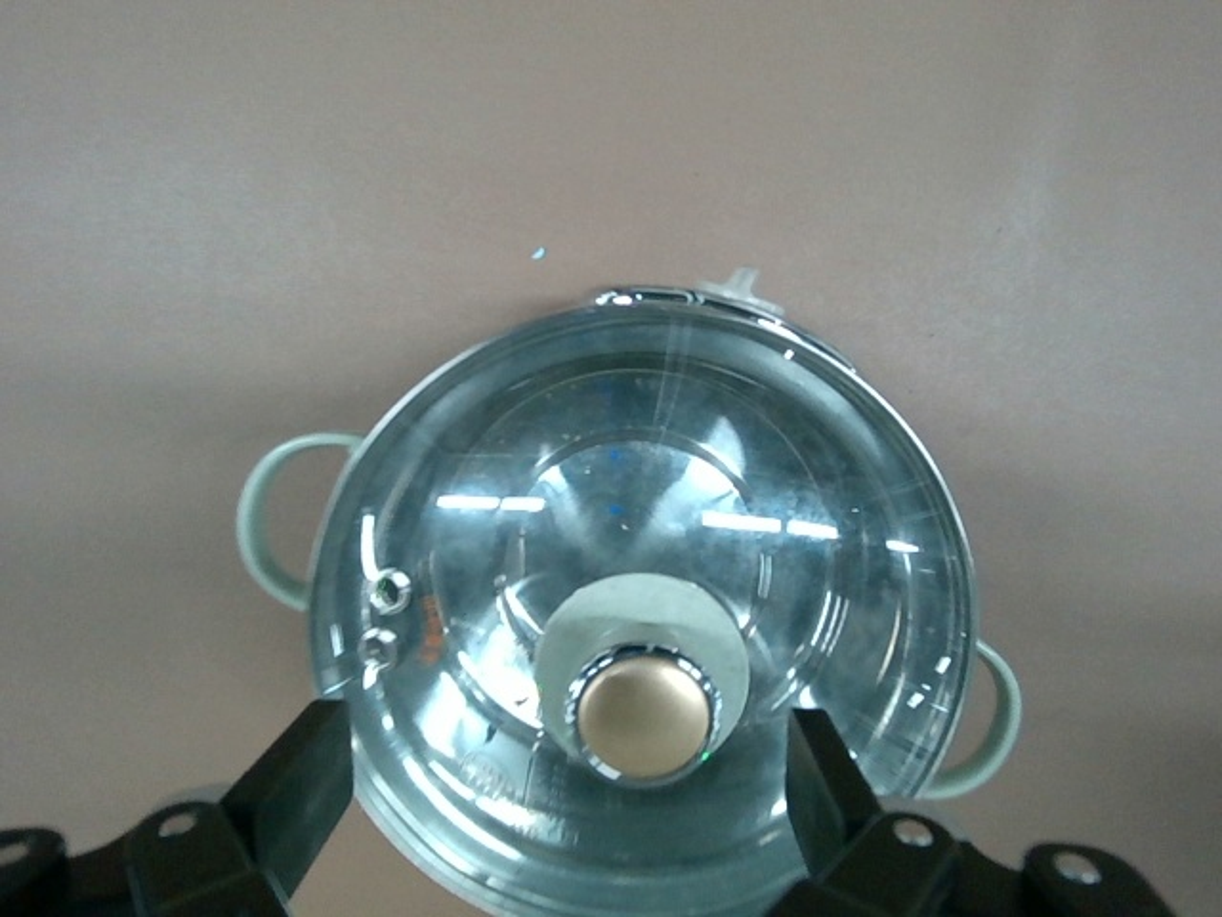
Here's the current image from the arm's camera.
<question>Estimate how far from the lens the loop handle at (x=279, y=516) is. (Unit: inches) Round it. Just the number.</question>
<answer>16</answer>
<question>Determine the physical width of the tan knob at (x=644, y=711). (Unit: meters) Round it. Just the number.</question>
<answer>0.04</answer>
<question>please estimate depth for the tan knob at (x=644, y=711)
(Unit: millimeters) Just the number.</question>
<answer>206</answer>
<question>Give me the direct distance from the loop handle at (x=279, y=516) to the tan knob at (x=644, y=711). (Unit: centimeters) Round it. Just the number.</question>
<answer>27</answer>
